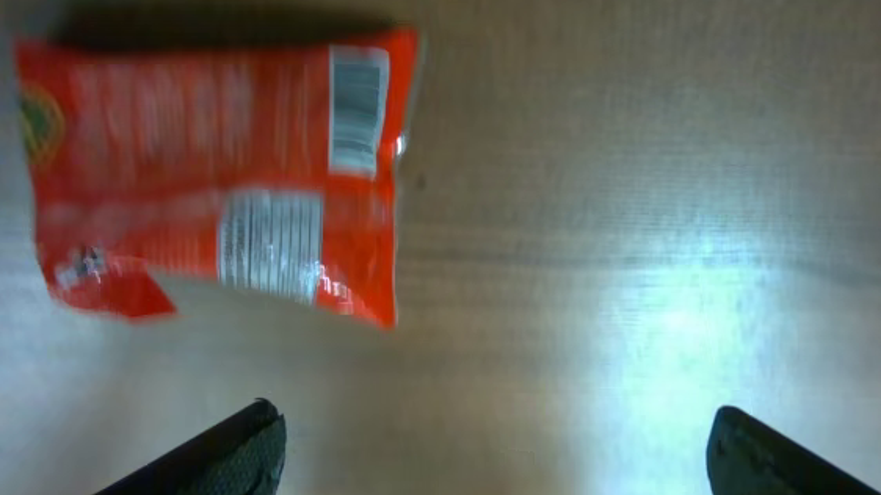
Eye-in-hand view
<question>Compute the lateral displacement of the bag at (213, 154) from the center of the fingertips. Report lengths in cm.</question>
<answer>left: 10.8</answer>
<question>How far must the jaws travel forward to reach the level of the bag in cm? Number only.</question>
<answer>11.8</answer>
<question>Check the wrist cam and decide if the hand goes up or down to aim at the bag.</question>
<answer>up</answer>
